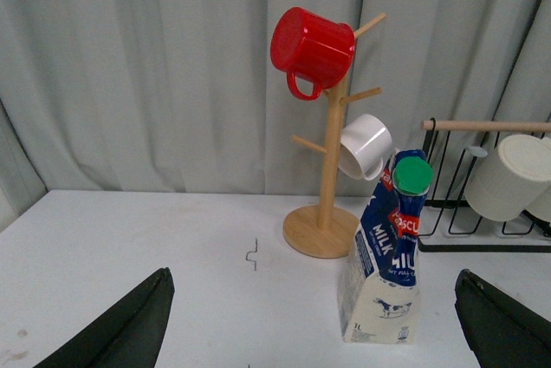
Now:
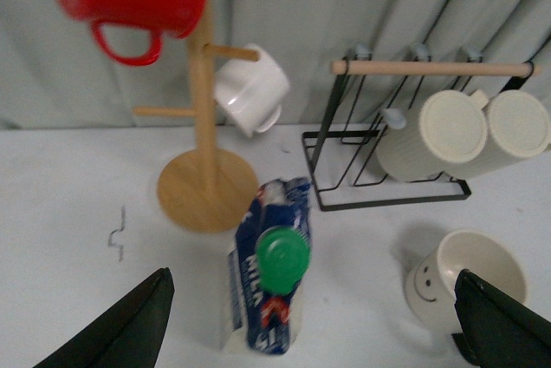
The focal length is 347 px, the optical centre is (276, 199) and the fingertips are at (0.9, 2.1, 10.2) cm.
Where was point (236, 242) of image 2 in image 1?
[362, 223]
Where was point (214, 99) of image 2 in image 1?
[340, 143]
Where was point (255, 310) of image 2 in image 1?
[384, 257]
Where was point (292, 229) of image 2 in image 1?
[418, 157]
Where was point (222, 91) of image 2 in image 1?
[346, 138]
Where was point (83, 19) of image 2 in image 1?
[286, 69]
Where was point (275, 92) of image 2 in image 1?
[383, 142]
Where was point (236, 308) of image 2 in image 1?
[367, 261]
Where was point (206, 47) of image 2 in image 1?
[342, 99]
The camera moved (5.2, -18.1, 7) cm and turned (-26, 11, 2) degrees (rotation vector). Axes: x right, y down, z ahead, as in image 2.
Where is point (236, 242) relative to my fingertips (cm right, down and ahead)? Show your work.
Match in image 1: (362, 223)
Lens distortion: small
Without the rotation = (362, 223) rotated by (26, -11, -2) degrees = (294, 58)
Disparity in y = 58 - 242 = -184 px
Pixels from centre = 58 - 199 = -141 px
Depth = (focal length * move down - pixels from centre * move ahead) / disparity = (347 * (-18.1) - (-141) * 7) / (-184) = (-6280.7 - (-987)) / (-184) = -5293.7 / (-184) = 28.8 cm
Right of the camera = (x - centre x) * depth / focal length = (236 - 276) * 28.8 / 347 = -3.3 cm
Down from the camera = (y - centre y) * depth / focal length = (242 - 199) * 28.8 / 347 = 3.6 cm
From the fingertips = (right, down, depth) - fingertips = (-3.3, 3.6, 28.8) - (0.9, 2.1, 10.2) = (-4.2, 1.5, 18.6) cm
Between the fingers? no
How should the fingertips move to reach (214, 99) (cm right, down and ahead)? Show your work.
Match in image 1: (340, 143)
Lens distortion: small
Without the rotation = (340, 143) rotated by (26, -11, -2) degrees = (272, -44)
Disparity in y = -44 - 99 = -143 px
Pixels from centre = -44 - 199 = -243 px
Depth = (focal length * move down - pixels from centre * move ahead) / disparity = (347 * (-18.1) - (-243) * 7) / (-143) = (-6280.7 - (-1701)) / (-143) = -4579.7 / (-143) = 32.0 cm
Right of the camera = (x - centre x) * depth / focal length = (214 - 276) * 32.0 / 347 = -5.7 cm
Down from the camera = (y - centre y) * depth / focal length = (99 - 199) * 32.0 / 347 = -9.2 cm
From the fingertips = (right, down, depth) - fingertips = (-5.7, -9.2, 32.0) - (0.9, 2.1, 10.2) = (-6.6, -11.3, 21.8) cm
Between the fingers? no
